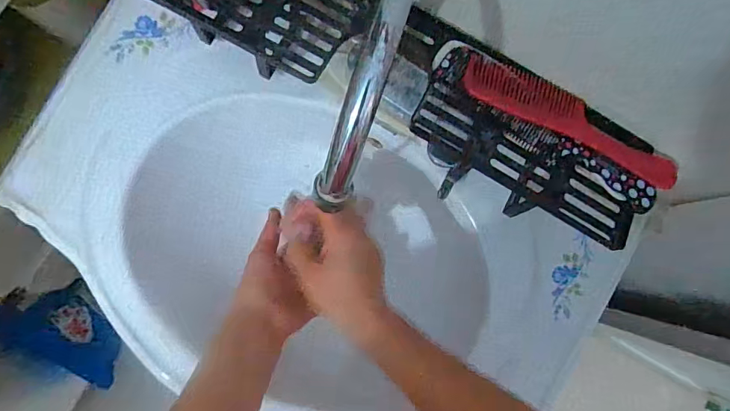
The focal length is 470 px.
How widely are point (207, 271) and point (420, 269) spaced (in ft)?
0.80

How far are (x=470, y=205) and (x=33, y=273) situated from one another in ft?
2.37

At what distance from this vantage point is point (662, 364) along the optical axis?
4.088ft

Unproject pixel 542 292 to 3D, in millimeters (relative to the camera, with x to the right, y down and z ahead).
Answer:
(193, 94, 494)

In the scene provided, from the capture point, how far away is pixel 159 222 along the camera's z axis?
19.68 inches

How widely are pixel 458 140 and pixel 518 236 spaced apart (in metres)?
0.17

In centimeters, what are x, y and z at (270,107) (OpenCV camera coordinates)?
(-9.8, -10.3, 50.3)

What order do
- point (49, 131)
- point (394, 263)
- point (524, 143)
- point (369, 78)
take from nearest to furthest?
1. point (369, 78)
2. point (524, 143)
3. point (49, 131)
4. point (394, 263)

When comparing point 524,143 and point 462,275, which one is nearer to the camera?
point 524,143

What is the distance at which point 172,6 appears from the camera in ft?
1.33

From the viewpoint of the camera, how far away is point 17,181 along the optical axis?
0.48m

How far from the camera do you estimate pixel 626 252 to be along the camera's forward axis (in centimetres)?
50.1

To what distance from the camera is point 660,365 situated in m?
1.25

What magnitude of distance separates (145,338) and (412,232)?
1.034 ft

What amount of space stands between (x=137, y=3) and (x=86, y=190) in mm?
194

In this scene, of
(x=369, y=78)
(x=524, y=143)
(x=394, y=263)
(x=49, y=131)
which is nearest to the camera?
(x=369, y=78)

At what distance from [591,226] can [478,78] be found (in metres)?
0.16

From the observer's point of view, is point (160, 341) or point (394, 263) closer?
point (160, 341)

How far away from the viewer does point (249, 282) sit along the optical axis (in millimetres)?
429

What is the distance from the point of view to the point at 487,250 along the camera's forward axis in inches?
19.71

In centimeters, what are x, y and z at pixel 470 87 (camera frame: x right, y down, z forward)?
(9.1, -10.1, 39.3)

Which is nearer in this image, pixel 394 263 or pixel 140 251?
pixel 140 251

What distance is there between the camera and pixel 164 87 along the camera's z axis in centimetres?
49.1
